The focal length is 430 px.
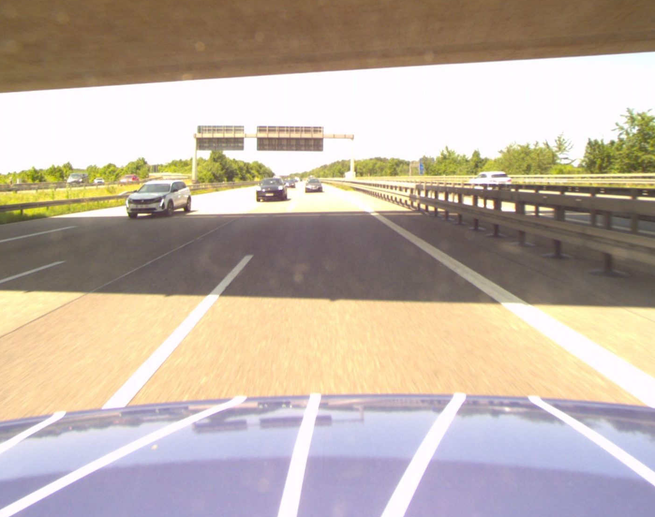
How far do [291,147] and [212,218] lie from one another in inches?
1644

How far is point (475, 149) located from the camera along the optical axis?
230 ft

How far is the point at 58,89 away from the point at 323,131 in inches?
1698

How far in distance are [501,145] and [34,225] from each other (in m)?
55.4

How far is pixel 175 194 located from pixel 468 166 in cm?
6084

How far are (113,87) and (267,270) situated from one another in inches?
512

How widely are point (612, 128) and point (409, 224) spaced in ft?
104

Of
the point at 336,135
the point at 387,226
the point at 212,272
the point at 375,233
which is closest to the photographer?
the point at 212,272

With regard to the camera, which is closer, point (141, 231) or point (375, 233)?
point (375, 233)

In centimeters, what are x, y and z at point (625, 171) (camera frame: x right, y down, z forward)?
(2606, -777, 3735)

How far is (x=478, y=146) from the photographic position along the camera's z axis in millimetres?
69410

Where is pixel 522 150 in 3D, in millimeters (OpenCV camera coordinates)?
(24688, -13752, 53197)

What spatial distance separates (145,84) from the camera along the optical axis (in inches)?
599

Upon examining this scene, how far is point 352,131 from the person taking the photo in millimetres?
56835

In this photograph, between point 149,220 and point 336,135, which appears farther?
point 336,135

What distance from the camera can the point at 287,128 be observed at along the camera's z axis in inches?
2236

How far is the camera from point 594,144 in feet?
126

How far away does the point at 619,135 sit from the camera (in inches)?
1366

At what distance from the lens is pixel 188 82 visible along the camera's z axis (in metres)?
15.2

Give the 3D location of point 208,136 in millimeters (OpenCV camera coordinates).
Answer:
(-16241, -16566, 55642)

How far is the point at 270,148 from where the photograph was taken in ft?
188

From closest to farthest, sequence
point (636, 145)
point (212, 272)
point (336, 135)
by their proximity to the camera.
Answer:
point (212, 272) → point (636, 145) → point (336, 135)

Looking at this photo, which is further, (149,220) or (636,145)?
(636,145)
